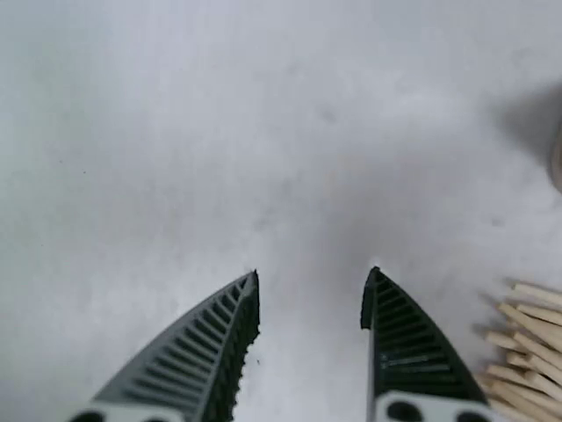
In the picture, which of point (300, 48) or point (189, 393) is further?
point (300, 48)

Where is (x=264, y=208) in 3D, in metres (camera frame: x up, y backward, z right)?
(-0.001, -0.176, -0.003)

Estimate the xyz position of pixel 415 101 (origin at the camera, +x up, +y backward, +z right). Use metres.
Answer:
(0.046, -0.179, 0.064)

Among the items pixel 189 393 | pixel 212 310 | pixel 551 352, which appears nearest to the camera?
pixel 189 393

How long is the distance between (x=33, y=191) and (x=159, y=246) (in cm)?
6.2

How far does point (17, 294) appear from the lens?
0.18 metres

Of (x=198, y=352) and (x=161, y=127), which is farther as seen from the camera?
(x=161, y=127)

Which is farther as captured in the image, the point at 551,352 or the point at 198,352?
the point at 551,352

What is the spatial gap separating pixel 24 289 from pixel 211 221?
88 millimetres

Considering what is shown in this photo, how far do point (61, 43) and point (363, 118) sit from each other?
13.9 centimetres

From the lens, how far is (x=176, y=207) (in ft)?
0.58

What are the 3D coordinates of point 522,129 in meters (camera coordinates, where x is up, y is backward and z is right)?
(0.034, -0.178, 0.111)

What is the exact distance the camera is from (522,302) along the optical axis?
0.17 meters

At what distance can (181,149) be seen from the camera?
0.18m

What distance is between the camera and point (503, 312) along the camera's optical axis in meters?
0.17

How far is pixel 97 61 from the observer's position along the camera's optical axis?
17.9 cm

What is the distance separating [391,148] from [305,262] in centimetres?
6.4

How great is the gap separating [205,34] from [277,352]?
0.470 feet

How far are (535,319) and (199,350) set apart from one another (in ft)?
0.49

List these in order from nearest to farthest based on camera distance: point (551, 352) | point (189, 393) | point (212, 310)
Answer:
point (189, 393) → point (212, 310) → point (551, 352)

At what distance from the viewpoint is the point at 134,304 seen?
0.17 metres

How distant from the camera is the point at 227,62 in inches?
7.02

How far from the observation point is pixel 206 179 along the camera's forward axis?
0.18 meters
